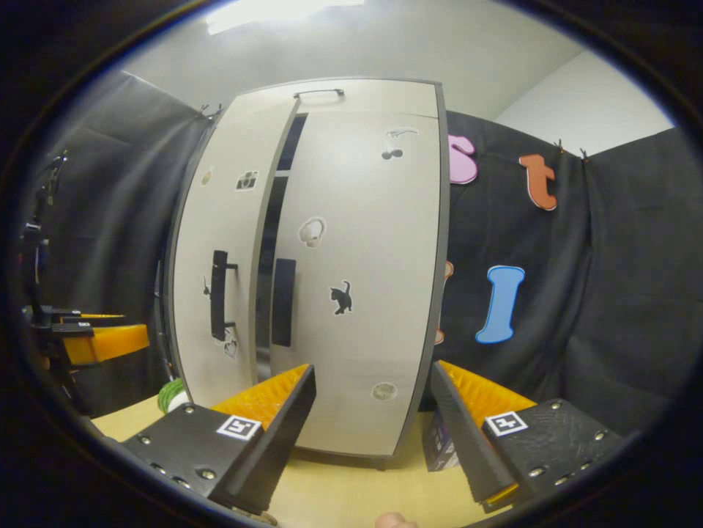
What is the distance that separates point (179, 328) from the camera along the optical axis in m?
0.349

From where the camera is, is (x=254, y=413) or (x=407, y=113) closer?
(x=254, y=413)

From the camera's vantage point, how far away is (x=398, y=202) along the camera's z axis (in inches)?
13.96

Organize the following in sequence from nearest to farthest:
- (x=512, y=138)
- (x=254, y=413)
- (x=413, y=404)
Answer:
(x=254, y=413) → (x=413, y=404) → (x=512, y=138)

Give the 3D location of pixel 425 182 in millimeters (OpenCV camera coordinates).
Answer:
(118, -151, 348)

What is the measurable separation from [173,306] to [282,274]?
0.244 meters

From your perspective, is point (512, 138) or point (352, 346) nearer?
point (352, 346)

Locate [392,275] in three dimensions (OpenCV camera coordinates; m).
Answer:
(0.062, 0.020, 0.353)

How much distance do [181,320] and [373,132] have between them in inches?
20.79

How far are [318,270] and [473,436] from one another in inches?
13.17

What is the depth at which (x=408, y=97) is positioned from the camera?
0.360 m

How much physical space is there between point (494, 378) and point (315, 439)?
751 millimetres

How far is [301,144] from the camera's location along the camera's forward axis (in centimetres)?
38.4

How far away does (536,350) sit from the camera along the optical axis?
65.9cm

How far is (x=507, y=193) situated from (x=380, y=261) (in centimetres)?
64.1

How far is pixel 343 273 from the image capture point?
0.365 m

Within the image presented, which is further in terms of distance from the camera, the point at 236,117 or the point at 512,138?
the point at 512,138

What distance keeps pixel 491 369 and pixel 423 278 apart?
0.722m

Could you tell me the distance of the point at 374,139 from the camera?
0.362 metres

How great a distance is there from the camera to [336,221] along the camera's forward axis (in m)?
0.369

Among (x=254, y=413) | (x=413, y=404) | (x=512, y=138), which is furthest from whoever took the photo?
(x=512, y=138)

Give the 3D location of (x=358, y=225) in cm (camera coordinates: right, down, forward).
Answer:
(1.0, -6.8, 36.3)

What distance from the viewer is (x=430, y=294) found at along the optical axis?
34.3 centimetres
